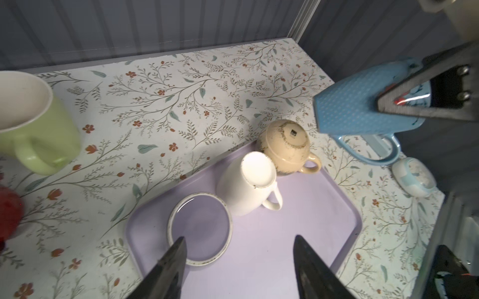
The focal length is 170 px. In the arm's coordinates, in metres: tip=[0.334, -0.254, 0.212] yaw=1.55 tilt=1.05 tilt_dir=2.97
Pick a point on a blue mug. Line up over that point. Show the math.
Blue mug: pixel (347, 108)
Going straight down, the gripper lands at: (212, 255)
Error right in the picture ≈ 0.137 m
Error up in the picture ≈ 0.140 m
Picture right, in the arm's axes = (cos(yaw), sin(yaw)) = (cos(1.55), sin(1.55)) = (0.021, 1.000)
Picture up, in the arm's axes = (-sin(yaw), cos(yaw)) = (-1.000, 0.021)
Move = error right × picture right + error up × picture up = 0.137 × (0.021, 1.000) + 0.140 × (-1.000, 0.021) = (-0.137, 0.140) m
Target = tip + move = (0.334, -0.254) + (-0.137, 0.140) = (0.197, -0.114) m
Distance to move = √((-0.137)² + 0.140²) = 0.196 m
Lined up before moving (within 0.02 m)? 0.196 ≥ 0.02, so no
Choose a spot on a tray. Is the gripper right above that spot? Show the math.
Tray: pixel (355, 215)
Going straight down, the gripper lands at: (212, 255)
Error right in the picture ≈ 0.315 m
Error up in the picture ≈ 0.075 m
Picture right, in the arm's axes = (cos(yaw), sin(yaw)) = (cos(1.55), sin(1.55)) = (0.021, 1.000)
Picture up, in the arm's axes = (-sin(yaw), cos(yaw)) = (-1.000, 0.021)
Move = error right × picture right + error up × picture up = 0.315 × (0.021, 1.000) + 0.075 × (-1.000, 0.021) = (-0.068, 0.317) m
Target = tip + move = (0.334, -0.254) + (-0.068, 0.317) = (0.266, 0.063) m
Distance to move = √((-0.068)² + 0.317²) = 0.324 m
Lined up (within 0.02 m)? 0.324 ≥ 0.02, so no
